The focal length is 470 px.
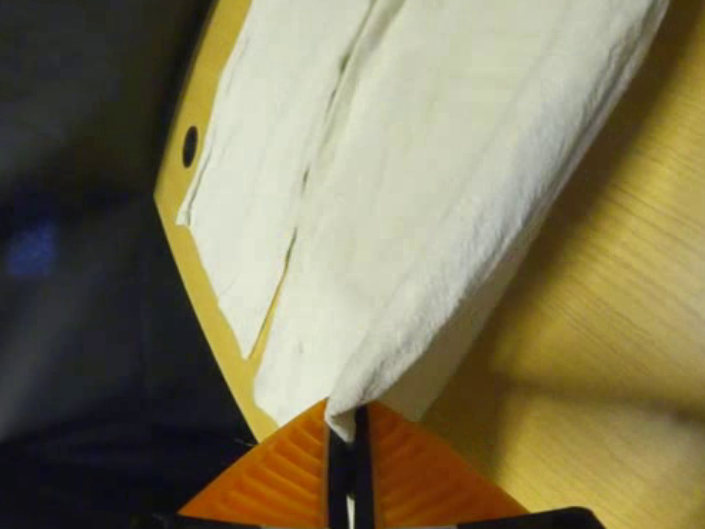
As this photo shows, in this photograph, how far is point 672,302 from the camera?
0.400 feet

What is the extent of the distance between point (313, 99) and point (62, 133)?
1.451ft

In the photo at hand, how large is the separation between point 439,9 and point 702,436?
240mm

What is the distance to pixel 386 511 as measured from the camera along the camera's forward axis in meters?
0.084

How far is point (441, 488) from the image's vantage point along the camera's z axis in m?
0.090

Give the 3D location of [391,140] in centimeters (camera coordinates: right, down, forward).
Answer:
(2.0, -7.1, 22.4)

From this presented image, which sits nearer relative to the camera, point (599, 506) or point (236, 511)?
point (236, 511)

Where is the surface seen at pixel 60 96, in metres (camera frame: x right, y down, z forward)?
(-0.389, -0.238, 0.476)

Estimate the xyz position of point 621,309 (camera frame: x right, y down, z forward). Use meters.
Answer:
(0.091, 0.020, 0.137)

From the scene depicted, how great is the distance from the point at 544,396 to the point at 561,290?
4.8cm

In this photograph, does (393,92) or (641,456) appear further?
(393,92)

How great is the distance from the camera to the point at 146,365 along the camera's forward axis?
2.209 ft

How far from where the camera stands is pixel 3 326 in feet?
1.819

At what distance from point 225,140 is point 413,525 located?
417 millimetres

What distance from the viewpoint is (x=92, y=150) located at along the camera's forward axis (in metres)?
0.564

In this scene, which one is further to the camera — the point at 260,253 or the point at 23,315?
the point at 23,315

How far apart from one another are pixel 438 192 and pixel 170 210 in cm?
48.3

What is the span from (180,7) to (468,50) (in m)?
0.523

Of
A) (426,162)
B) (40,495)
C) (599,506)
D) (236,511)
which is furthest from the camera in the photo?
(40,495)

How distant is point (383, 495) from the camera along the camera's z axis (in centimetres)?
9.0

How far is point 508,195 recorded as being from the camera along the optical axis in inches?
5.09

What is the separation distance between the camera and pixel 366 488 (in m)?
0.093

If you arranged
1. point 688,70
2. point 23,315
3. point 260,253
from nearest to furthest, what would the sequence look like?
point 688,70
point 260,253
point 23,315
